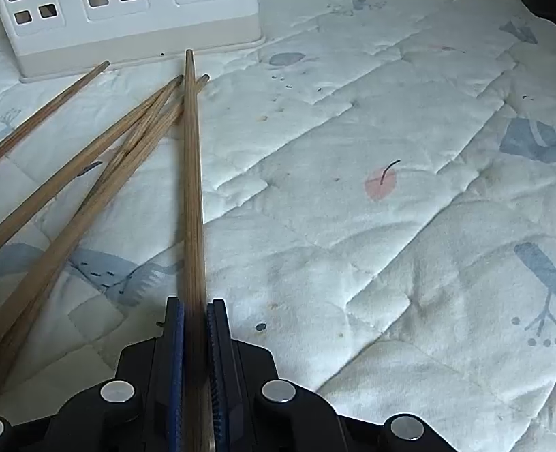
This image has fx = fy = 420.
**Question:** For this image, determine the depth of the spot at pixel [237, 314].
**Answer:** I'd say 13 centimetres.

**Question:** Determine whether the spot at pixel [242, 18] or the spot at pixel [110, 132] is closer to the camera.
**Answer:** Closer: the spot at pixel [110, 132]

**Question:** Please determine whether the spot at pixel [74, 270] is closer to the camera than the spot at pixel [487, 15].
**Answer:** Yep

